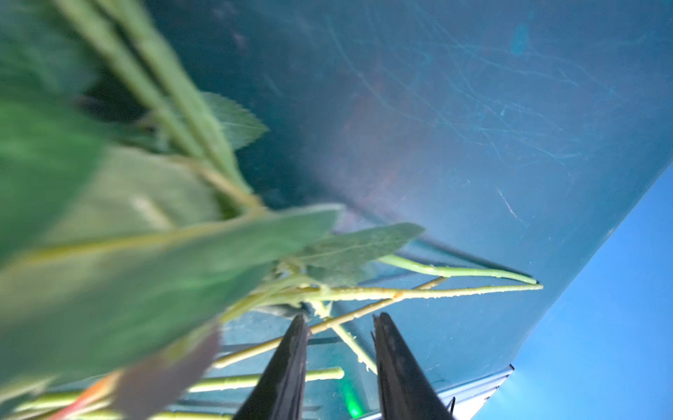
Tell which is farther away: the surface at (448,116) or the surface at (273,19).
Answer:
surface at (448,116)
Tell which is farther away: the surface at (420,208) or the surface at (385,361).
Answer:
surface at (420,208)
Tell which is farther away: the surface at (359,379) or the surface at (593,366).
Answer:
surface at (593,366)
